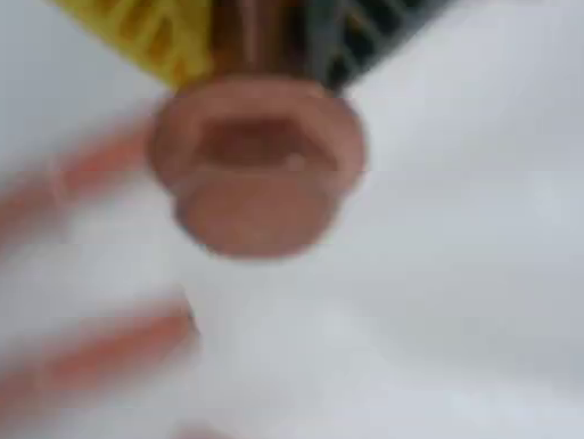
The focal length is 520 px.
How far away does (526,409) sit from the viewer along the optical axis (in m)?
0.27

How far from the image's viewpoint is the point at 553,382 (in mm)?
259

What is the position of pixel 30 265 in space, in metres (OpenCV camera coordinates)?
(-0.113, 0.020, 0.221)

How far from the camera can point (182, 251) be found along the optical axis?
22.3 cm

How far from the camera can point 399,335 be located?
244 mm

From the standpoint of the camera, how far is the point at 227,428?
0.860 ft

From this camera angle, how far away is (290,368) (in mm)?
250

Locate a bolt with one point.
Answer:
(257, 168)

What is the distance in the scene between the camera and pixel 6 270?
221 mm

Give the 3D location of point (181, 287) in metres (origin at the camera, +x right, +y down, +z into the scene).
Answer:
(-0.049, 0.030, 0.229)

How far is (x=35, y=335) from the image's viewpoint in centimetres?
23.5
